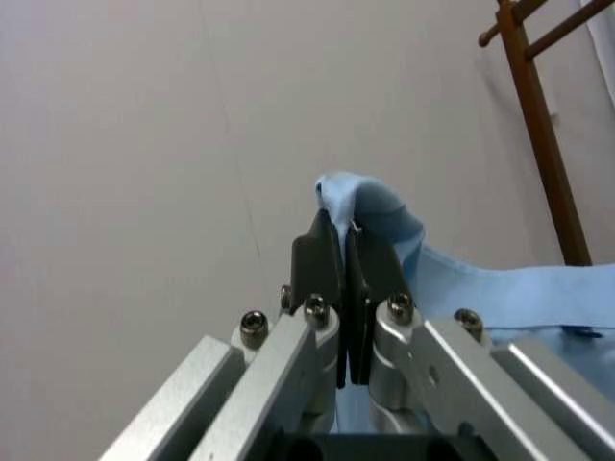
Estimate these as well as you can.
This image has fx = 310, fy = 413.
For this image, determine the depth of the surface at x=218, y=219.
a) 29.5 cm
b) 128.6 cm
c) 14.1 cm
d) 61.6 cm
d) 61.6 cm
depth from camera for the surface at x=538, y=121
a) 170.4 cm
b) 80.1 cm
b) 80.1 cm
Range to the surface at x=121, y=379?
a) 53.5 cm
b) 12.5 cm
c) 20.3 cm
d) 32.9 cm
a) 53.5 cm
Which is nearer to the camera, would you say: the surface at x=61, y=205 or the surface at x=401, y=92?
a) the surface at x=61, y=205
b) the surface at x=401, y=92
a) the surface at x=61, y=205
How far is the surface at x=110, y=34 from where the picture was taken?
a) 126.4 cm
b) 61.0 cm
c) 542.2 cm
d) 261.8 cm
b) 61.0 cm
